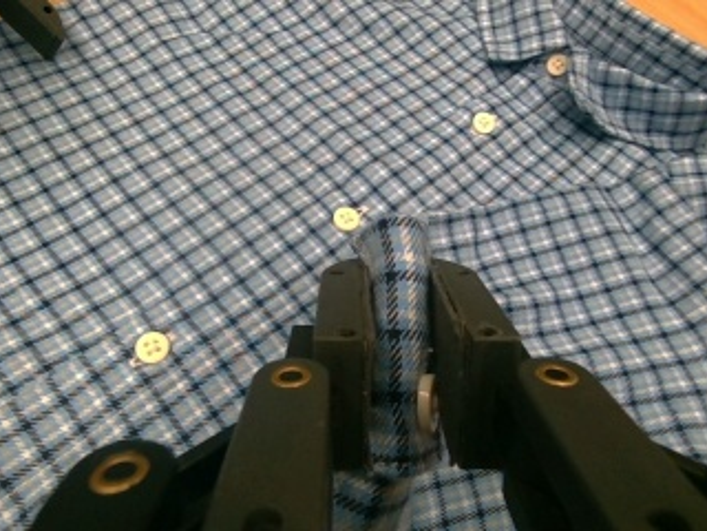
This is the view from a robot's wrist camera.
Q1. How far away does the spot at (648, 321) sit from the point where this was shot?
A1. approximately 181 millimeters

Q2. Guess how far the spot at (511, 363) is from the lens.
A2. approximately 76 millimeters

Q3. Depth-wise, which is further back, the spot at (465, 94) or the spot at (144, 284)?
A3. the spot at (465, 94)

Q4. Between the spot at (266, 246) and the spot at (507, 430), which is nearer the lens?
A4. the spot at (507, 430)

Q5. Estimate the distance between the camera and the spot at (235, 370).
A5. approximately 158 millimeters

